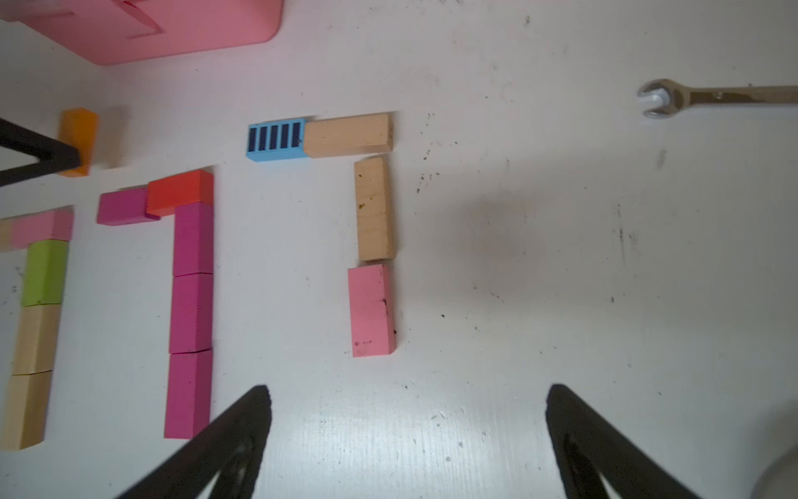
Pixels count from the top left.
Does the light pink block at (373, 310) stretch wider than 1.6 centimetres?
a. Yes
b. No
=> a.
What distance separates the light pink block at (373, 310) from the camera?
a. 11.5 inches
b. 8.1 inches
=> b.
